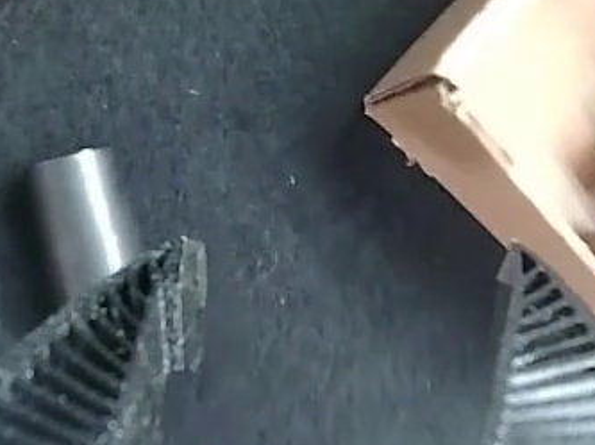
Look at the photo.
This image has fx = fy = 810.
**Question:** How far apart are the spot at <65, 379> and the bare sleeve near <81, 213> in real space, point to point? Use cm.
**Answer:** about 6.8 cm

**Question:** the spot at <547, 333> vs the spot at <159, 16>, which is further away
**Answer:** the spot at <159, 16>

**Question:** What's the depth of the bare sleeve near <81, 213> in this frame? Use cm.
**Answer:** about 16.5 cm

